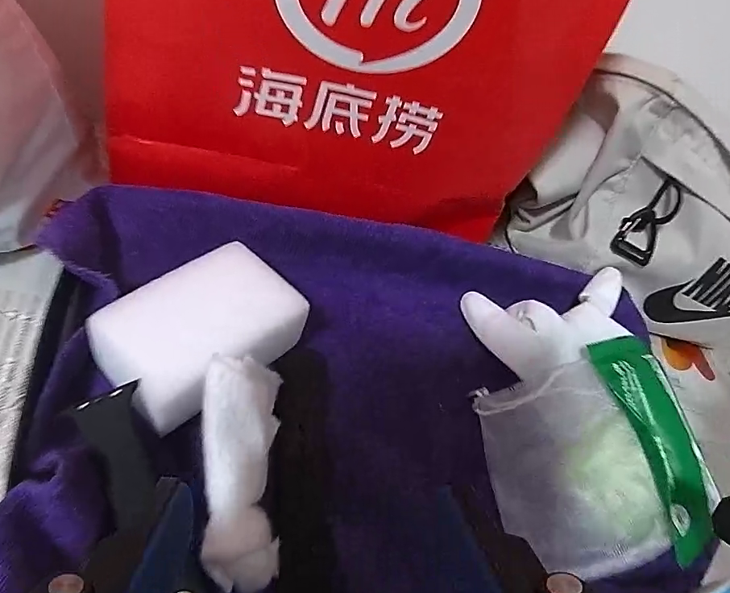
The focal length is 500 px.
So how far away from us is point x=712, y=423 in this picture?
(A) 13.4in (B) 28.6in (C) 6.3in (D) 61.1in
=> (A)
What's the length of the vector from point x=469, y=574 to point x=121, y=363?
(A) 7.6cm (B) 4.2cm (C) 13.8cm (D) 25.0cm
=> (C)
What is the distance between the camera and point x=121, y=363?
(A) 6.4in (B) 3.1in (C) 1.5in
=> (A)
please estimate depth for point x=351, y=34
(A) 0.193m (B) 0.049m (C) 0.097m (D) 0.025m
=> (A)
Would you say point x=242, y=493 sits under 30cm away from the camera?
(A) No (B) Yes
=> (B)
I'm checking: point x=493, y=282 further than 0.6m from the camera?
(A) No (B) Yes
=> (A)
